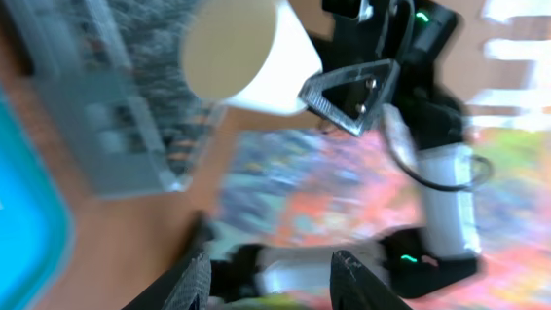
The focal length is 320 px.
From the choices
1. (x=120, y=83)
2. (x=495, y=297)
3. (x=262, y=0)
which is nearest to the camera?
(x=262, y=0)

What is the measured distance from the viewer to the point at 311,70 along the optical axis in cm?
20.9

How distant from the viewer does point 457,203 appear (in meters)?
0.41

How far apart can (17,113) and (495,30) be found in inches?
39.53

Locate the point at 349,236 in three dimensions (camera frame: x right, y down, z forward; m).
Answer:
(0.270, 0.295, 1.158)

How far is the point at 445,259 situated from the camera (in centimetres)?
43.5

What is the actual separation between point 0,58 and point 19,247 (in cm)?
17.1

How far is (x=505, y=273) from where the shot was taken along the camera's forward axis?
1070 mm

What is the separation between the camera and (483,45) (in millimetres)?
829

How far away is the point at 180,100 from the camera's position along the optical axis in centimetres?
54.9

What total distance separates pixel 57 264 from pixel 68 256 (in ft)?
0.12

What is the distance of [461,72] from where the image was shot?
86.4 centimetres

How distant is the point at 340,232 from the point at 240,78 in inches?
41.70

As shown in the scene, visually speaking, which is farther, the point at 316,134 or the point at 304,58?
the point at 316,134

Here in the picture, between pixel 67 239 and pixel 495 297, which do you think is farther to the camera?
pixel 495 297

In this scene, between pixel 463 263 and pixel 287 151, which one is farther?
pixel 287 151

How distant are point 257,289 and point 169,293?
0.46 m

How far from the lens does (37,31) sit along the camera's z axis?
10.68 inches

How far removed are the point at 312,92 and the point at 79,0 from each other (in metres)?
0.22

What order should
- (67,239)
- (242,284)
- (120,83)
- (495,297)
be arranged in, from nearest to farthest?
(120,83), (67,239), (242,284), (495,297)

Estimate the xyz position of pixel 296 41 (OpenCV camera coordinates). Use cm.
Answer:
(1.3, -6.9, 19.2)

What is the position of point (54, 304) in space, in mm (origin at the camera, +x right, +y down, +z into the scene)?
(-225, 152, 318)

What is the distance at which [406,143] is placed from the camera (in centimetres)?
38.1
